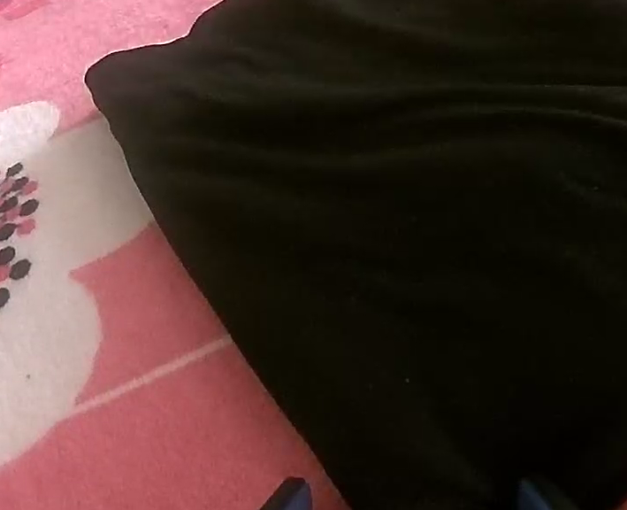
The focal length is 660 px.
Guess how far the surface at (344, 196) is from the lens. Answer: 0.215 m
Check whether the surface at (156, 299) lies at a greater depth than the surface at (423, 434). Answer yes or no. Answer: yes
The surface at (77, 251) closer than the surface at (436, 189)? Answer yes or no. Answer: no
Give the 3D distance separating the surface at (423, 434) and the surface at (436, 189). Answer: 0.081 m
